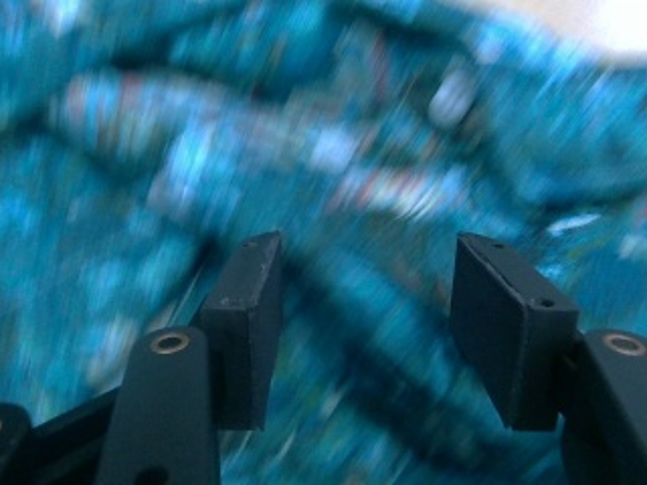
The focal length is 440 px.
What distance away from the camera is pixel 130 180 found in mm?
162

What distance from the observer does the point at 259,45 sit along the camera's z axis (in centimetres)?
18.5

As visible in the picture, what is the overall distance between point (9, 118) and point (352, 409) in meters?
0.171

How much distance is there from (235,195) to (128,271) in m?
0.044

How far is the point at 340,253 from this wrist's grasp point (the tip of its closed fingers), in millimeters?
24

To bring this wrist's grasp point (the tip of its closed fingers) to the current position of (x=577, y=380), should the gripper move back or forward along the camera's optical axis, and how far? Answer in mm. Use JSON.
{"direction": "back", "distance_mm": 45}

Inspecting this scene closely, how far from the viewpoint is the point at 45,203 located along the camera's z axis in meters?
0.161

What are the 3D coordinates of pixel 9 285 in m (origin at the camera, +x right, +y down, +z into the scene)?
(-0.104, 0.014, 0.146)

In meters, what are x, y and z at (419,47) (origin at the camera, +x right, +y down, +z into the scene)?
(0.041, -0.083, 0.185)

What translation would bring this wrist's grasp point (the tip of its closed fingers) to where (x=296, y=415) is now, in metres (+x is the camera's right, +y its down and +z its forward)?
(-0.019, 0.043, 0.014)

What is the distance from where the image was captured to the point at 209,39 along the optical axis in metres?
0.185

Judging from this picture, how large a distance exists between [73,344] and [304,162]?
3.76 inches

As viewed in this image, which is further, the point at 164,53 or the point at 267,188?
the point at 164,53

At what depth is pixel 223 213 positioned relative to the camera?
15.3 cm

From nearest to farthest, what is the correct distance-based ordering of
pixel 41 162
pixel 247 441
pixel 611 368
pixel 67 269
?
pixel 611 368 → pixel 247 441 → pixel 67 269 → pixel 41 162

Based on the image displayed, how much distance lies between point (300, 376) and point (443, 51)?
0.473ft

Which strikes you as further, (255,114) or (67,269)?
(255,114)

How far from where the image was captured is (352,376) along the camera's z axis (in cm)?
12.1

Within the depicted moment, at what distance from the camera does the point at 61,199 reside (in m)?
0.161

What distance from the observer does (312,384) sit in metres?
0.118

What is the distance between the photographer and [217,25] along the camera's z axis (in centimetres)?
18.7

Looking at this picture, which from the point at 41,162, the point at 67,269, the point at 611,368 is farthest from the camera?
the point at 41,162

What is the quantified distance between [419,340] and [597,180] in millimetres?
93

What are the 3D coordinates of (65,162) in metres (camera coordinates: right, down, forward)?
(-0.098, -0.030, 0.168)

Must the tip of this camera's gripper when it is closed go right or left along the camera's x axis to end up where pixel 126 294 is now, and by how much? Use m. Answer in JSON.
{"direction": "left", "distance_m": 0.074}

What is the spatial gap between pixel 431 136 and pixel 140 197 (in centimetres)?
11.1

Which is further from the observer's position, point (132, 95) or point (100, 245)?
point (132, 95)
